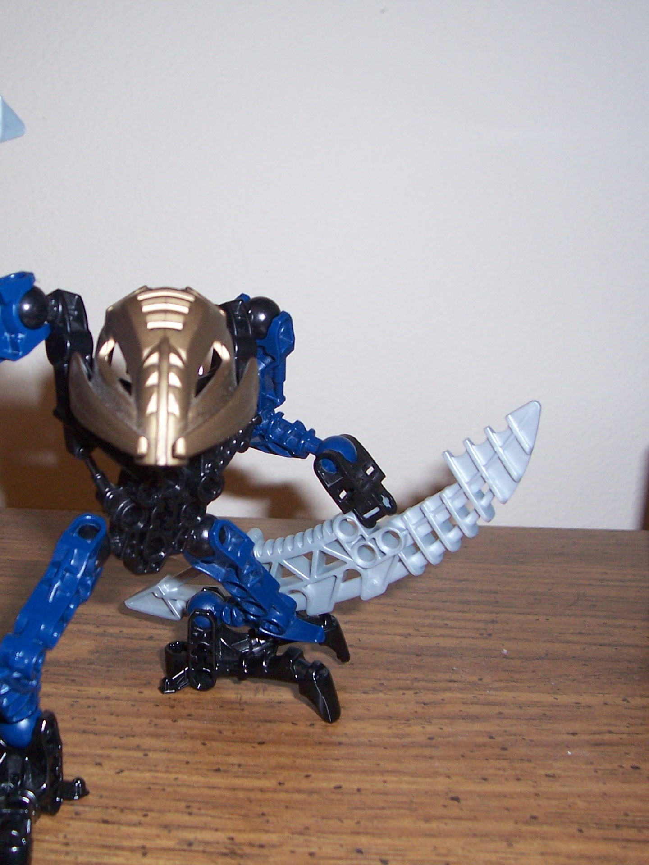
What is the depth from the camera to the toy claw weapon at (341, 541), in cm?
29.5
